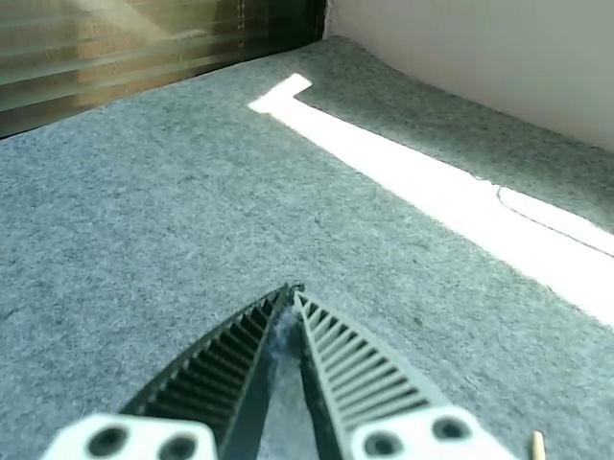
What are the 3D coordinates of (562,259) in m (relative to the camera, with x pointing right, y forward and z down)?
(0.168, 0.286, 0.017)

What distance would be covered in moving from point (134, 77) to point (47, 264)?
0.246m

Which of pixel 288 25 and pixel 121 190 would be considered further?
pixel 288 25

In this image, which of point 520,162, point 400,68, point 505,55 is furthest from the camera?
point 400,68

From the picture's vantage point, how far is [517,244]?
29.3 cm

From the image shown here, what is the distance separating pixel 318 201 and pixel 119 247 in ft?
0.438

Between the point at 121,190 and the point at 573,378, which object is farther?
the point at 121,190

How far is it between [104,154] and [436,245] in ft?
0.812

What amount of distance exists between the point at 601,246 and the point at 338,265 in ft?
0.608

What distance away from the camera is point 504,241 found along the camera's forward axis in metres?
0.294

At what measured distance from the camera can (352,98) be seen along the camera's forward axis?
42.7 cm

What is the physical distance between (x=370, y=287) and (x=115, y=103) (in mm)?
275

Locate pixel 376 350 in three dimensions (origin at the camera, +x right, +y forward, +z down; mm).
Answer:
(17, 103, 28)

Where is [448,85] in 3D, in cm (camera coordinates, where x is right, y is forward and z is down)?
(15.2, 46.5, -15.8)

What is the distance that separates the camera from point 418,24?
0.458 metres

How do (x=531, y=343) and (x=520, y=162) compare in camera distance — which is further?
(x=520, y=162)

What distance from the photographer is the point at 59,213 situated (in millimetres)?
273

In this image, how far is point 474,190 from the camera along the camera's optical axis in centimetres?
33.4

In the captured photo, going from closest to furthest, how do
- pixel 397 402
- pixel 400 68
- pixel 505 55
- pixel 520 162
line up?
pixel 397 402 < pixel 520 162 < pixel 505 55 < pixel 400 68

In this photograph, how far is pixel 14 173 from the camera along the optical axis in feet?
0.972

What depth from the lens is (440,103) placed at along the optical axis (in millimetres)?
436

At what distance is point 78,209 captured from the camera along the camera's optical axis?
277 mm

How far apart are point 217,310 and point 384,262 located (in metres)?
0.107
